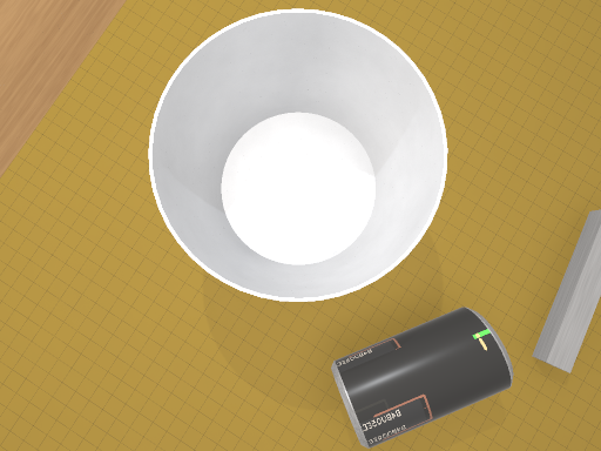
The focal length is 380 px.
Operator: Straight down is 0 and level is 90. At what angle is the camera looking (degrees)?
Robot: 5
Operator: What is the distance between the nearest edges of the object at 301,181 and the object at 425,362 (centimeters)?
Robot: 6.5
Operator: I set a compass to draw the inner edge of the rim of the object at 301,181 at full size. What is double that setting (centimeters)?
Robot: 17.1
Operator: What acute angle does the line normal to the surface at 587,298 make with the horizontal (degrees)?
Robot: 90
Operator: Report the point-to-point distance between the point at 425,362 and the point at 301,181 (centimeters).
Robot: 17.6
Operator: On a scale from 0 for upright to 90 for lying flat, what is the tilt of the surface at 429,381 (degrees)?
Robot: 81
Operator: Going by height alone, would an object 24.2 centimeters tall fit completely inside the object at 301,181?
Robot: No
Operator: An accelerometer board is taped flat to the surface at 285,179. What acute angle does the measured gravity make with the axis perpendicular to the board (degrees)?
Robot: 0
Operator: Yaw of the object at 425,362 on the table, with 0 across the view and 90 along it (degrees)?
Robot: 22
